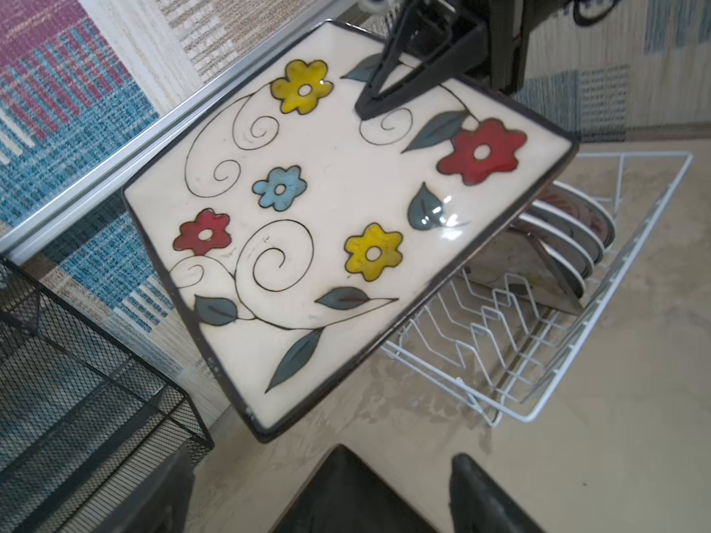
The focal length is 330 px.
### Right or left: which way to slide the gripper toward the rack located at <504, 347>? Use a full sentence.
To grasp the rack located at <504, 347>, the jaws have to slide right.

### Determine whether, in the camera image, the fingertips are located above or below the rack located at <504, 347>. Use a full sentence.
The fingertips appear below the rack located at <504, 347> in the camera image.

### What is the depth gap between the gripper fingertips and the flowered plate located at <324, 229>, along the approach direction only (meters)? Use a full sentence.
The axial distance from the jaws to the flowered plate located at <324, 229> is 0.120 m.

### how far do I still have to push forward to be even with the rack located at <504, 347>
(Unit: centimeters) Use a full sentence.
Looking down the gripper's axis, the fingertips are behind the rack located at <504, 347> by 27.7 cm.

